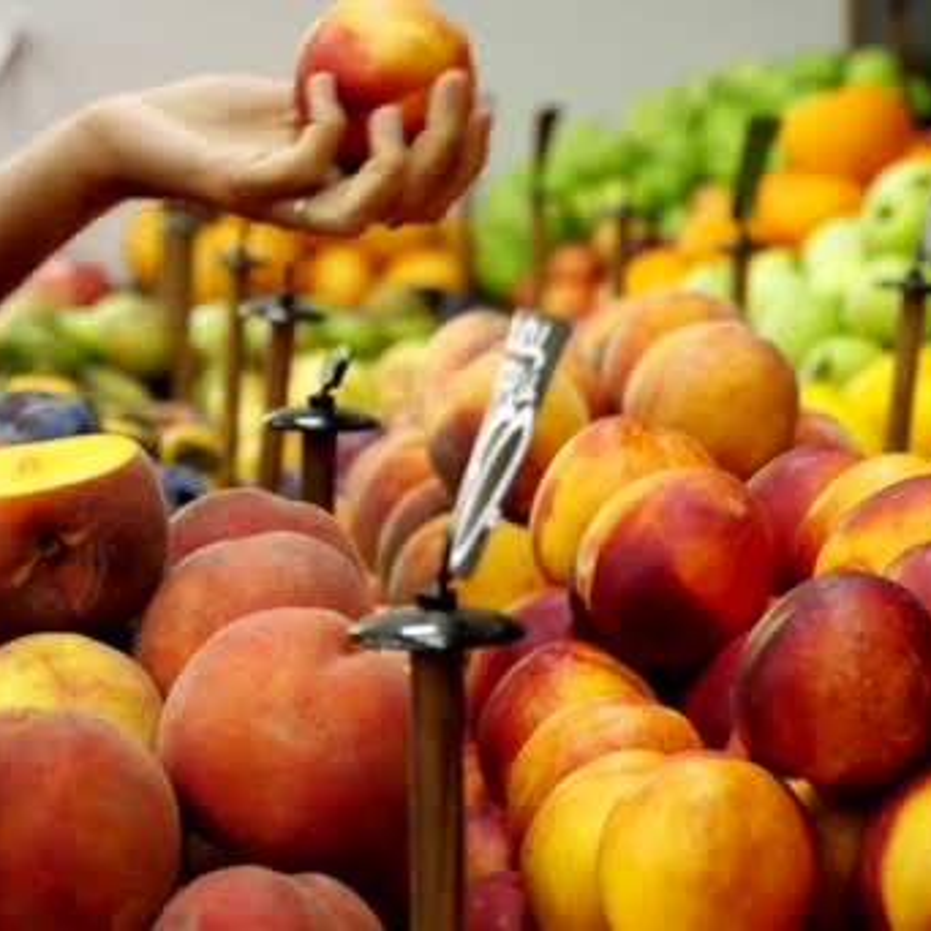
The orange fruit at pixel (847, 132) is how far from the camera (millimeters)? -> The camera sees the orange fruit at pixel (847, 132) at a depth of 2243 millimeters.
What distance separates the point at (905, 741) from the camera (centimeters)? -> The point at (905, 741) sits 95.2 centimeters from the camera.
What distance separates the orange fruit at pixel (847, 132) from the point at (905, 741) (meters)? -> The segment joining the orange fruit at pixel (847, 132) and the point at (905, 741) has a length of 1.333 meters.
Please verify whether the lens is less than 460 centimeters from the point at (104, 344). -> Yep
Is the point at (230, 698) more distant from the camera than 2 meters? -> Nope
